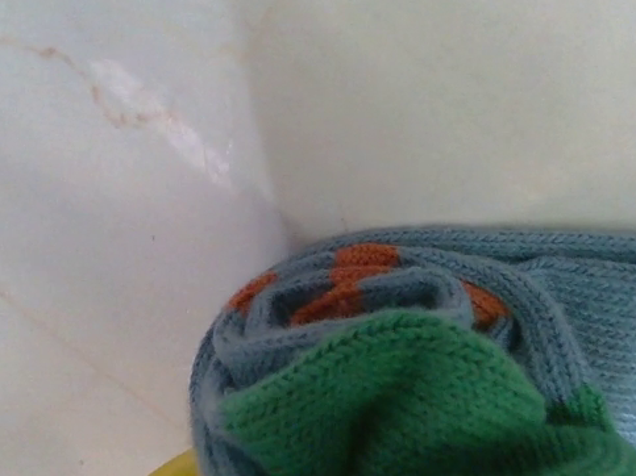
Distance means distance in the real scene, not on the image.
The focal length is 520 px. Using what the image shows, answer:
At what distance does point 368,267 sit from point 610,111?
45 mm

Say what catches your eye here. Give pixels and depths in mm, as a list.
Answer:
- rolled grey-blue sock (440, 374): 67 mm

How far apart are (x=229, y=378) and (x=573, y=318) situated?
0.058 metres

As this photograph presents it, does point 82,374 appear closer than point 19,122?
No

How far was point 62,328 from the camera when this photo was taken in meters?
0.107

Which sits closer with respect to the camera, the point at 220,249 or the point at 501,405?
the point at 501,405

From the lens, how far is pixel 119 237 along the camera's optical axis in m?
0.095

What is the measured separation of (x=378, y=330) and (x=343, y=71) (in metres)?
0.039

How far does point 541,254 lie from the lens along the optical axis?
88 millimetres

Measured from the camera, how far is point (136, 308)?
0.338 feet

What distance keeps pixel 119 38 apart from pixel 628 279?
0.292 ft

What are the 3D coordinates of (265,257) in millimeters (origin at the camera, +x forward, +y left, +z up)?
(95, 10, -4)

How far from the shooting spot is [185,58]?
0.079m

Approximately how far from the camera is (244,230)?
0.093 m

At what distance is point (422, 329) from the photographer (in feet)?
0.219

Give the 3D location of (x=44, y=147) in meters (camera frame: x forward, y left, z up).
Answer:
(0.088, 0.045, 0.015)

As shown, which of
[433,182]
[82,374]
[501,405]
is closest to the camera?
[501,405]

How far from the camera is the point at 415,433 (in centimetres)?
6.8
